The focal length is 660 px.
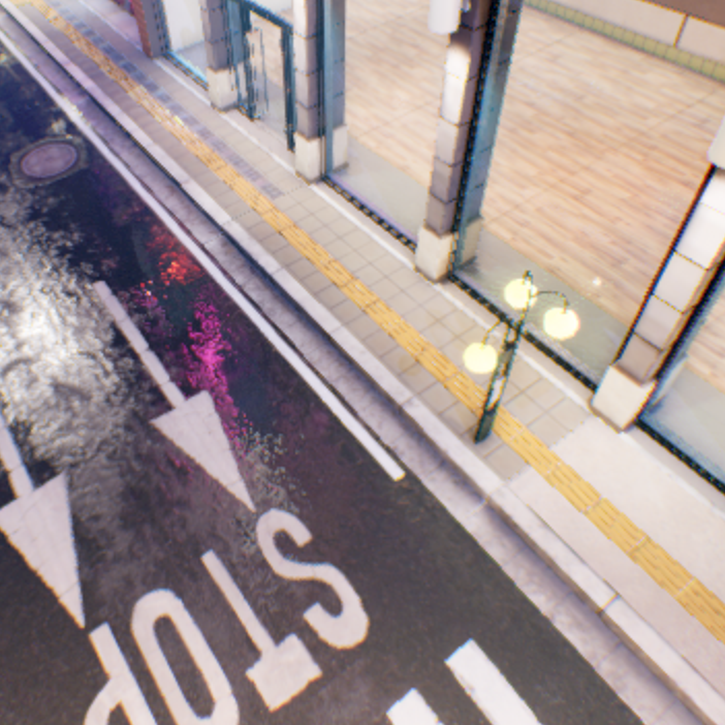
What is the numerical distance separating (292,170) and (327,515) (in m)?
6.01

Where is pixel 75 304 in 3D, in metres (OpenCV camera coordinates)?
(-4.28, -0.86, 9.25)

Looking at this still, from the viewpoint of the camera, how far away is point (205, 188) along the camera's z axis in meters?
10.6

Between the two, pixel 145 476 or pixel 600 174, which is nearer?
pixel 145 476

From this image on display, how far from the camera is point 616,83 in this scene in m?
12.8

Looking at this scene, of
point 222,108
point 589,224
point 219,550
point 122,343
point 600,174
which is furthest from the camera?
point 222,108

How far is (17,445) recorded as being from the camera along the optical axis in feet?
25.8

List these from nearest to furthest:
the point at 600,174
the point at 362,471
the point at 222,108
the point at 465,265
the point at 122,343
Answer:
the point at 362,471 < the point at 122,343 < the point at 465,265 < the point at 600,174 < the point at 222,108

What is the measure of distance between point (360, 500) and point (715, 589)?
337cm

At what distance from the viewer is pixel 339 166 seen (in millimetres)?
10927

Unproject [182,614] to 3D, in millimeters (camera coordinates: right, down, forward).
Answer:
(-1867, 2512, 6923)

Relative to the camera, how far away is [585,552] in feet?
24.3

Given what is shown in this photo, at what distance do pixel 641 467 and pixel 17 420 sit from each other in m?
7.34

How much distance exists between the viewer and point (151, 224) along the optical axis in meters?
10.4

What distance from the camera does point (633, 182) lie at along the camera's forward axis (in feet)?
36.0

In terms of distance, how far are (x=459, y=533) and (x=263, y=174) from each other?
21.4ft

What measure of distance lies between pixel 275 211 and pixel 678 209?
6.02 m

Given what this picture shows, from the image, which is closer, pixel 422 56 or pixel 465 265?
pixel 465 265

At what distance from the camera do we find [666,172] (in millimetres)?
11152

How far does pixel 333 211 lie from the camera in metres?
10.4

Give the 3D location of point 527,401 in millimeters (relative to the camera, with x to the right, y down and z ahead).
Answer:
(1866, 388, 8425)

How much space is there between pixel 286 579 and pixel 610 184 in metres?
7.82

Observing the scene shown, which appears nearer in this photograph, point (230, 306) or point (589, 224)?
point (230, 306)
